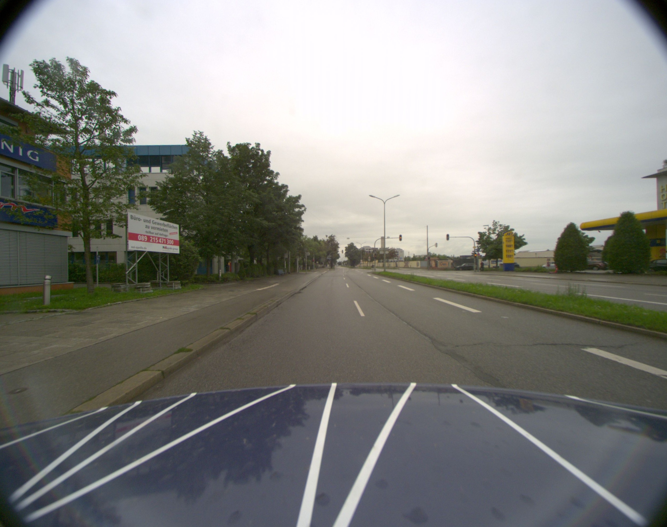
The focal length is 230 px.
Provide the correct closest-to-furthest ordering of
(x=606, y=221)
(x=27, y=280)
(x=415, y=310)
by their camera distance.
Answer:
(x=415, y=310) → (x=27, y=280) → (x=606, y=221)

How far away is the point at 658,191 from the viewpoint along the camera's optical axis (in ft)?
122

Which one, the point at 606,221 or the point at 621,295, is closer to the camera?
the point at 621,295

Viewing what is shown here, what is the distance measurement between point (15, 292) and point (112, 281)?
8405 mm

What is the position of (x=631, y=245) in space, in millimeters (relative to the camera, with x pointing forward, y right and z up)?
(20037, 25350, 1726)

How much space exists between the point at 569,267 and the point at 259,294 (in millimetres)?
31600

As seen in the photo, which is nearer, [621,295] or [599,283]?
[621,295]

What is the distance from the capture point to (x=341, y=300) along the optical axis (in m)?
11.0

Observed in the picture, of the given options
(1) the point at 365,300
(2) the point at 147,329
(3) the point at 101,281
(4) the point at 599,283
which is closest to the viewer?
(2) the point at 147,329

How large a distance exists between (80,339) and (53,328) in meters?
1.52

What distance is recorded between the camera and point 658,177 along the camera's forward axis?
37134mm

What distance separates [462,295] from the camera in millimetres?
10651

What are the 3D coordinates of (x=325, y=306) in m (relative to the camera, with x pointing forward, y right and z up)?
(9.45, -0.36, -1.61)

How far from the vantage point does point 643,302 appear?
29.3ft

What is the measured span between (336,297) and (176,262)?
869 cm

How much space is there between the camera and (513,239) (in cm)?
3451

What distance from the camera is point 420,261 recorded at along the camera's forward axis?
2654 inches

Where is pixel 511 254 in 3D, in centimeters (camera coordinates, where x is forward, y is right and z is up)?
(3451, 2597, 176)

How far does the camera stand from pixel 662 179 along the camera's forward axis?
36755 millimetres

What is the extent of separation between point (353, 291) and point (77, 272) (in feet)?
76.7

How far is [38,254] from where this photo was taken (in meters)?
12.4

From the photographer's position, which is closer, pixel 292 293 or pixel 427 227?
pixel 292 293

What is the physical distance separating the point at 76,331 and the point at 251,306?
462 cm
